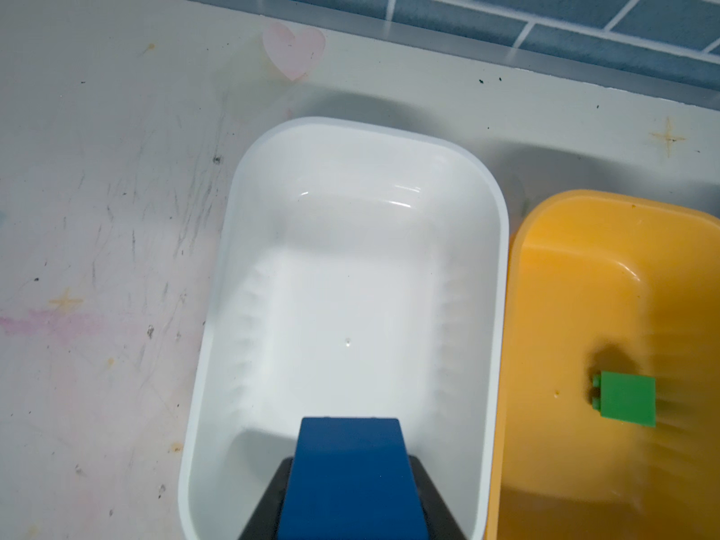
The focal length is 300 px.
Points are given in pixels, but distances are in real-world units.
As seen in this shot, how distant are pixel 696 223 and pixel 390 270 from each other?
18.9 centimetres

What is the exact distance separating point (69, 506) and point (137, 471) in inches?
1.92

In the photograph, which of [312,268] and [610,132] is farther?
[610,132]

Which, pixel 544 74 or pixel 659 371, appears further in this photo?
pixel 544 74

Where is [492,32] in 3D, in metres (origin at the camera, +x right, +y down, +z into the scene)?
(0.119, -0.201, 0.293)

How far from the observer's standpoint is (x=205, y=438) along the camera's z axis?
162 millimetres

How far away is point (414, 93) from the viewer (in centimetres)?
26.3

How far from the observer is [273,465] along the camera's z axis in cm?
20.6

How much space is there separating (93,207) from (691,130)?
0.503m

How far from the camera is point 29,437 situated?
0.645 ft

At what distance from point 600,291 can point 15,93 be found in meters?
0.477

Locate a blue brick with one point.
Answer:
[348,458]

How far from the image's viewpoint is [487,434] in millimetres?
161

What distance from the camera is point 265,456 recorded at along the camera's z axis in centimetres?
20.6

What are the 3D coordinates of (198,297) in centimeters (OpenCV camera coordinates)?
(-12.1, 2.0, 22.3)

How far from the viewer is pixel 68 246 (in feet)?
0.721

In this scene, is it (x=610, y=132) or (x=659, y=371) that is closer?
(x=659, y=371)

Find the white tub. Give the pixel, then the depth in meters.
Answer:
[227,261], 0.168 meters

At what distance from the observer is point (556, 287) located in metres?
0.244
